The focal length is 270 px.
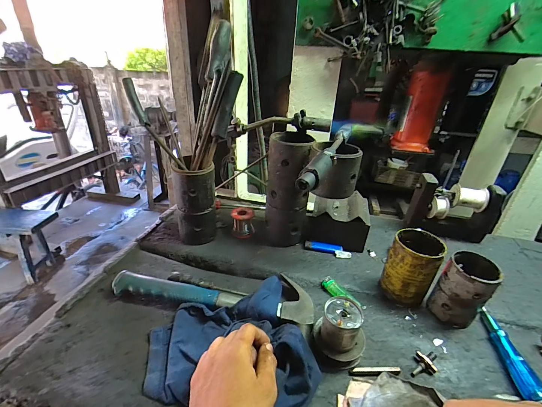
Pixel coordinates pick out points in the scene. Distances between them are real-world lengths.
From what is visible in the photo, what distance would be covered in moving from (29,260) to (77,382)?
2.145 metres

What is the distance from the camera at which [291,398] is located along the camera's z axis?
0.328 m

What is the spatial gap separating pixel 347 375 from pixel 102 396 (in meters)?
0.315

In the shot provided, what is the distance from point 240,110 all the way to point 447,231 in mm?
575

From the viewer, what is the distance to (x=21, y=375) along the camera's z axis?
343 mm

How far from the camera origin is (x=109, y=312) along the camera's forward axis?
0.438 m

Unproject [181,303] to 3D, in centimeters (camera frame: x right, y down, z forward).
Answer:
(-14.4, 16.1, 43.7)

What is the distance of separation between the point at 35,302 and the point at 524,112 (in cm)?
282.3

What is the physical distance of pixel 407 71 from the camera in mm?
894

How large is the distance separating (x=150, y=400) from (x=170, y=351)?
60mm

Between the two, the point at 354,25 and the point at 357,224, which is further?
the point at 354,25

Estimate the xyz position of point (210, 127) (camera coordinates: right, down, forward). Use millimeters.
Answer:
(-115, -145, 510)

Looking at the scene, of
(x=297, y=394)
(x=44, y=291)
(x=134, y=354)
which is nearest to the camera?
(x=297, y=394)

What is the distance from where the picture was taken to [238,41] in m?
0.557

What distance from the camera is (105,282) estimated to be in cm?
47.9

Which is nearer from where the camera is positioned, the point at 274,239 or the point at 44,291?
the point at 274,239

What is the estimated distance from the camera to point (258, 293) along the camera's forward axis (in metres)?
0.447

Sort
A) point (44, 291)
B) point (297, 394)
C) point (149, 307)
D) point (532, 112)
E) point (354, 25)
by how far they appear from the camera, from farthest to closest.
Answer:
1. point (44, 291)
2. point (532, 112)
3. point (354, 25)
4. point (149, 307)
5. point (297, 394)

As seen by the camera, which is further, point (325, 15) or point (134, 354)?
point (325, 15)

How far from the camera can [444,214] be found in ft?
2.068

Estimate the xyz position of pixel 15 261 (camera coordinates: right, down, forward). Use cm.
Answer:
(-197.8, 45.2, 208.7)

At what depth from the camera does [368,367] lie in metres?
0.375

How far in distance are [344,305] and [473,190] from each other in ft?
1.511
